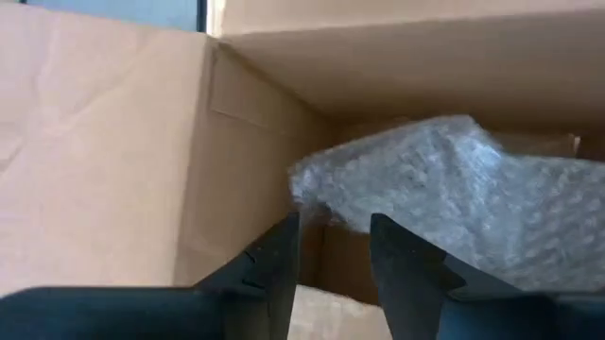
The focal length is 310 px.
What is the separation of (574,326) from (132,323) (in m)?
0.05

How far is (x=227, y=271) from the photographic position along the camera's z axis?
0.06m

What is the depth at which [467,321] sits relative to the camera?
0.170ft

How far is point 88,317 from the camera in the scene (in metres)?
0.04

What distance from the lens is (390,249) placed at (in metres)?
0.08

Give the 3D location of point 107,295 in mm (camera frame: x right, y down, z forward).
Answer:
(-22, 14, 35)

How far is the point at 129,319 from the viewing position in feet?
0.12

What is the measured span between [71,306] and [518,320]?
57 millimetres

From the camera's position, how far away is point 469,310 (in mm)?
51

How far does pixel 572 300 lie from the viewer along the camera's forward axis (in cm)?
3.5

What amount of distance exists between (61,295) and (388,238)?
0.07 metres

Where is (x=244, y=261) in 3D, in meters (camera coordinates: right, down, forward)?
(-0.013, 0.020, 0.068)

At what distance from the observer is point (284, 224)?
0.307ft

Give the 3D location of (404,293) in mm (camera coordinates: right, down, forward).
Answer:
(25, 30, 75)

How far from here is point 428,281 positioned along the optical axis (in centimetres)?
6.4

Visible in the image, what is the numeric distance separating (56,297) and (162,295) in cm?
1.2

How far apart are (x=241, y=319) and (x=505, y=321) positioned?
0.123 feet
